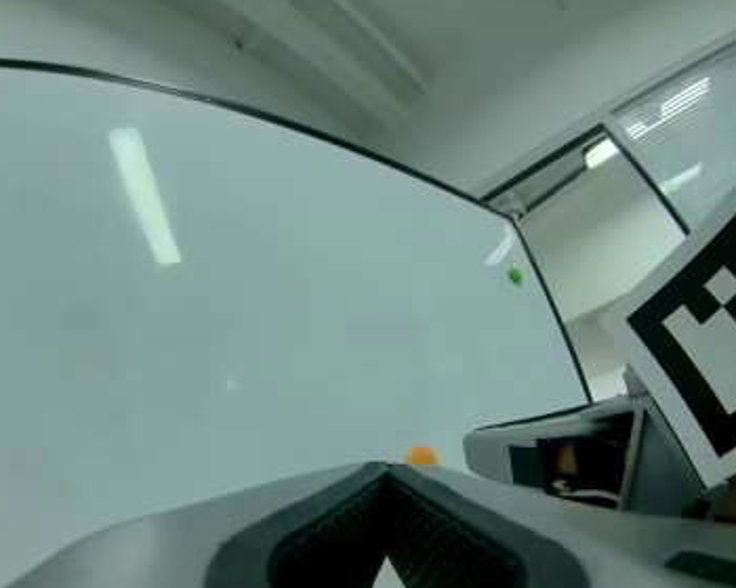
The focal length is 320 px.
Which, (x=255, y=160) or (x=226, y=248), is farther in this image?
(x=255, y=160)

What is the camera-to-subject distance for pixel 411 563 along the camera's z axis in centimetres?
7.8

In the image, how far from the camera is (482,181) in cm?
154.0

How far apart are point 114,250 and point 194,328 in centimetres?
8.3

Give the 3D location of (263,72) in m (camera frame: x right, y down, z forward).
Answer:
(-0.644, -1.368, 1.699)

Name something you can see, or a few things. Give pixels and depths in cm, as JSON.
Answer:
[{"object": "orange magnet", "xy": [421, 456], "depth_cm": 22.4}]

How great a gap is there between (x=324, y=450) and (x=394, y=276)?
0.615 feet

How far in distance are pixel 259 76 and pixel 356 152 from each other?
1.771m

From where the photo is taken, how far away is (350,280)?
294 millimetres

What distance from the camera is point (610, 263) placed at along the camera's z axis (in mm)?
2424

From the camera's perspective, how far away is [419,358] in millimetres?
290

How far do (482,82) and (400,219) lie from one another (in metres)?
1.881

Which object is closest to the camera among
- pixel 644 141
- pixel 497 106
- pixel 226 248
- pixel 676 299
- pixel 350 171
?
pixel 676 299

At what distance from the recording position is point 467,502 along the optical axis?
0.070m

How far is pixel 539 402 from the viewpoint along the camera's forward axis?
34.8 cm

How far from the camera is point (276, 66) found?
5.905 feet

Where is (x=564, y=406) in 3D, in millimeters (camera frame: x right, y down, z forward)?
(267, 152, 372)

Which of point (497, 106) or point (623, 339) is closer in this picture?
point (623, 339)
